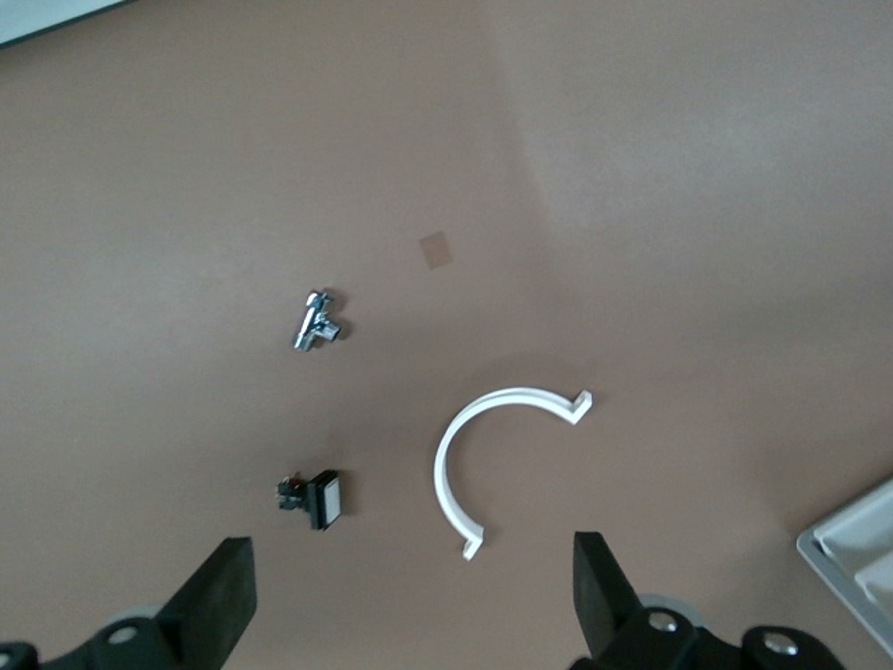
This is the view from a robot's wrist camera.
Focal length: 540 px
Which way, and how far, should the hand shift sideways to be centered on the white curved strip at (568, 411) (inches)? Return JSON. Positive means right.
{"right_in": 4.5}
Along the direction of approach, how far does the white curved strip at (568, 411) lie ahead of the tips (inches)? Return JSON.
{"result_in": 12.5}
